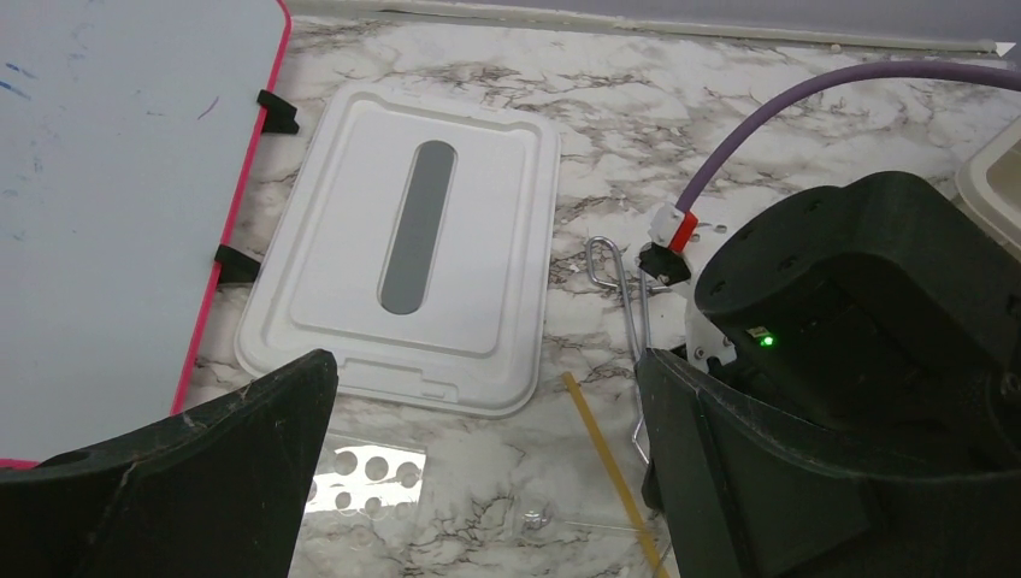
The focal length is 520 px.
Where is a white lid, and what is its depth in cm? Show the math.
Position in the image: (426, 177)
Edges: (278, 225), (547, 273)
Span in pixels = √((547 - 278)² + (273 - 225)²) = 273 px
Real span ≈ 21.2 cm
Depth = focal length × real span / span in pixels = 520 × 21.2 / 273 = 40.4 cm
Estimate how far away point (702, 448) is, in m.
0.10
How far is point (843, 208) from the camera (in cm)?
14.9
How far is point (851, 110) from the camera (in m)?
0.58
